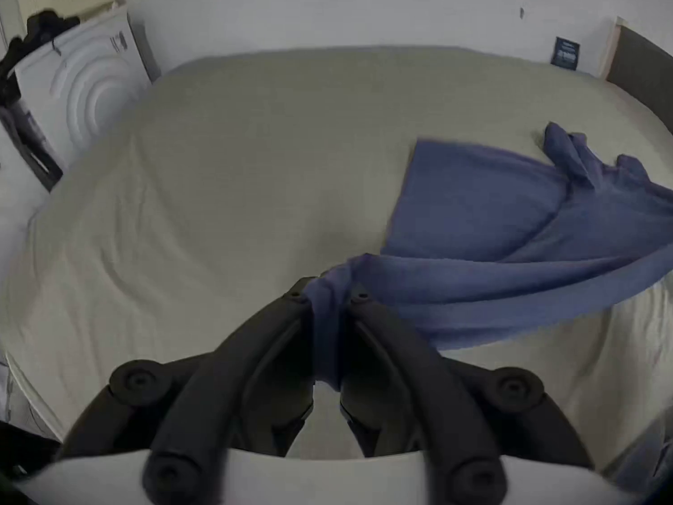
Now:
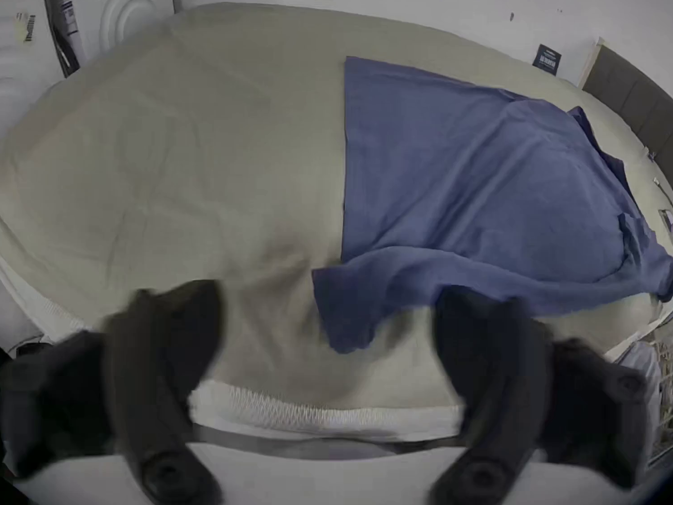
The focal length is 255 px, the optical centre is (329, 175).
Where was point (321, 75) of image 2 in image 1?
[284, 218]
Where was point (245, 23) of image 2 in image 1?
[209, 103]
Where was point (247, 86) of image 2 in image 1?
[197, 255]
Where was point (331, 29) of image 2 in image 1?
[308, 92]
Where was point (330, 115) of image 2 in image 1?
hidden
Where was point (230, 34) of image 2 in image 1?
[189, 131]
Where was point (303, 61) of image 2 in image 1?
[264, 188]
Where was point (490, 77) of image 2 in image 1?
[514, 127]
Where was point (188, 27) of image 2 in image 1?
[151, 117]
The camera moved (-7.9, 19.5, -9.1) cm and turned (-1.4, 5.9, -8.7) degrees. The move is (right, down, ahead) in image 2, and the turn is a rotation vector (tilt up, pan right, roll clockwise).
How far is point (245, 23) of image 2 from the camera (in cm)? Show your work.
Same point in image 1: (209, 103)
Lens distortion: too large to triangulate
Depth ~ 61.6 cm
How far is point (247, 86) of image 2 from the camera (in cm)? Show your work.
Same point in image 1: (197, 255)
Lens distortion: too large to triangulate
Depth ~ 34.8 cm
